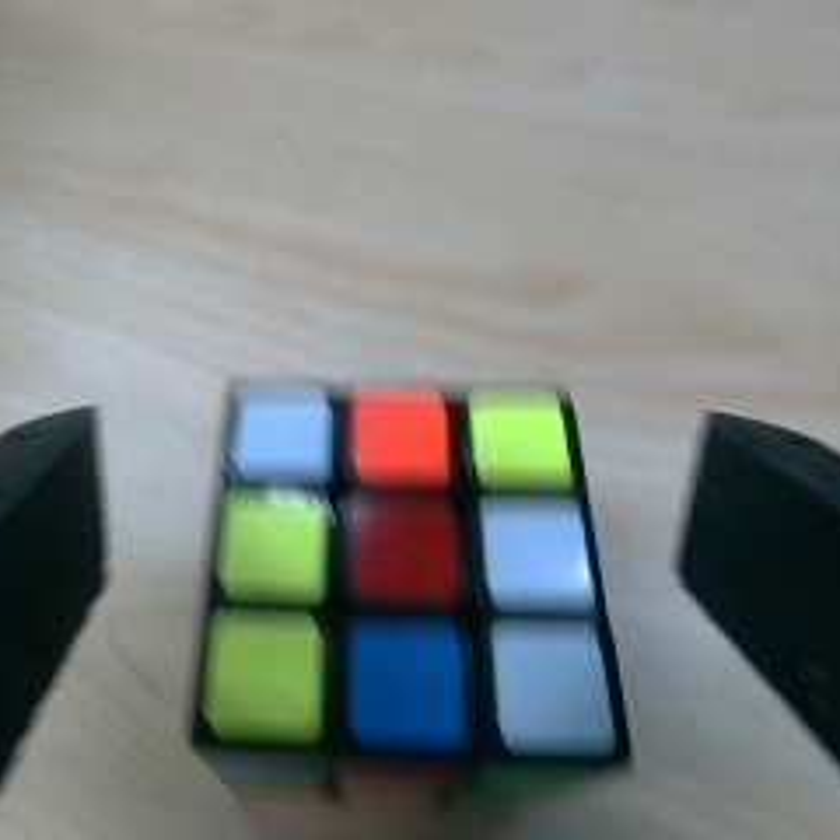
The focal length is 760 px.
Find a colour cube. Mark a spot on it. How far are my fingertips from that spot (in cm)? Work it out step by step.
Where the fingertips would meet: pixel (377, 463), depth ≈ 11.2 cm
Colour cube: pixel (407, 663), depth ≈ 9.8 cm
Forward = object depth − fingertip depth = 9.8 − 11.2 = -1.4 cm
Right of the fingertips ≈ 0.3 cm
Down from the fingertips ≈ 2.5 cm
Straight-line distance = √(forward² + right² + down²) = √((-1.4)² + 0.3² + 2.5²) = 2.9 cm
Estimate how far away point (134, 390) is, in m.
0.19
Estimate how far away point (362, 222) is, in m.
0.22
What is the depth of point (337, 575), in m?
0.10
